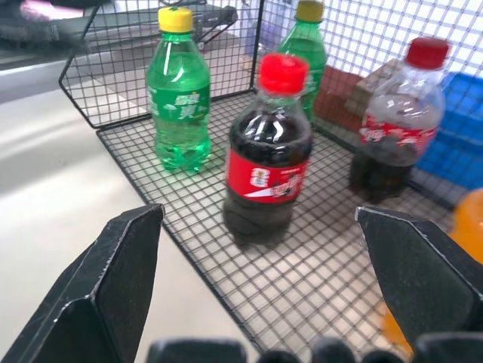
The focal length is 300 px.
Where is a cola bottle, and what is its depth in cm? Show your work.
Location: (269, 151)
Endpoints: (229, 146), (310, 153)
Size in pixels = sqrt((310 - 229)^2 + (153 - 146)^2) = 81 px
Real size: about 5.8 cm
Depth = focal length * real size / size in pixels = 300 * 5.8 / 81 = 21.5 cm
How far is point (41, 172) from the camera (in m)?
0.33
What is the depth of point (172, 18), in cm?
25.2
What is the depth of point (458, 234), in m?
0.16
